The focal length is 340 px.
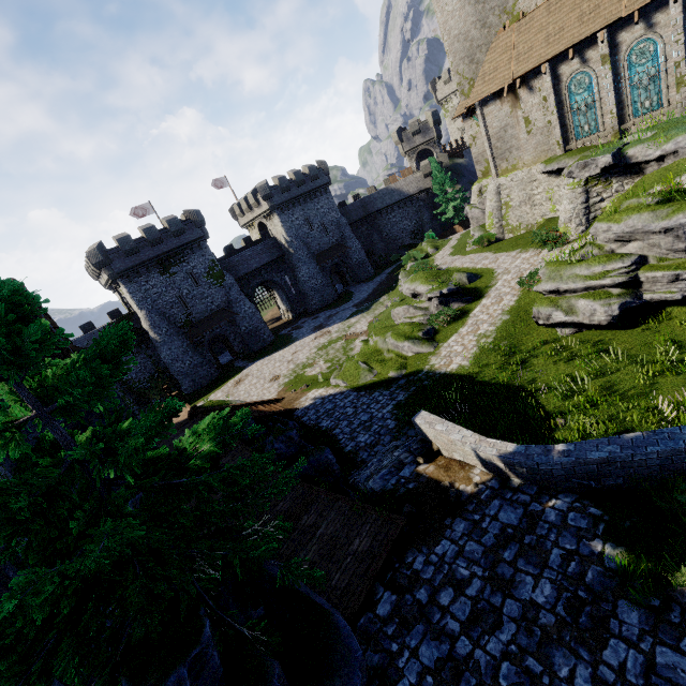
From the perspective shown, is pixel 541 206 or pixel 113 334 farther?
pixel 541 206

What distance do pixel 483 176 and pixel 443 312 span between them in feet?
61.6

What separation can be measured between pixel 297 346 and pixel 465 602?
30.8 metres

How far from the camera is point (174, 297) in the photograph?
37125 mm

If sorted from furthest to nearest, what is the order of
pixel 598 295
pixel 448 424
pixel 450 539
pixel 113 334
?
pixel 598 295, pixel 448 424, pixel 450 539, pixel 113 334

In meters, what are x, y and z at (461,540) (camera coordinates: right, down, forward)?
(2.35, 3.92, 6.80)

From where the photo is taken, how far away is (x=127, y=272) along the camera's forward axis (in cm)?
3409

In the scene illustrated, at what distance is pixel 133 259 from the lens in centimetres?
3431

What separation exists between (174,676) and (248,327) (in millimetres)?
39455

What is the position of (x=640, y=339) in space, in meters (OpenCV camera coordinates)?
(10.81, -0.14, 12.47)

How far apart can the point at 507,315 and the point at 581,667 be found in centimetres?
1486

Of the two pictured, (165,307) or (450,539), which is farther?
(165,307)

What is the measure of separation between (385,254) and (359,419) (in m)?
44.1

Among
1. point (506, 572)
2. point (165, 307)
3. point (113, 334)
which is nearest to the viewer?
point (113, 334)

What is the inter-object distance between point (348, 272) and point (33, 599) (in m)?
49.8

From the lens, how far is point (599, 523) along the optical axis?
6027 mm

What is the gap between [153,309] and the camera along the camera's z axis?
118 feet

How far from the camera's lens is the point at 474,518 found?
711 cm

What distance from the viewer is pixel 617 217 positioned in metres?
13.0

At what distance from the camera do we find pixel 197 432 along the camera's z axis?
649cm

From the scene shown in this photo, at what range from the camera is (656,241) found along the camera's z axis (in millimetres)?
12344

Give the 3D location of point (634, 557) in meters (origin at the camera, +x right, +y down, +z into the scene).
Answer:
(4.32, 3.19, 5.09)

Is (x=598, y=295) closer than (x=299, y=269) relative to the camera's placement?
Yes
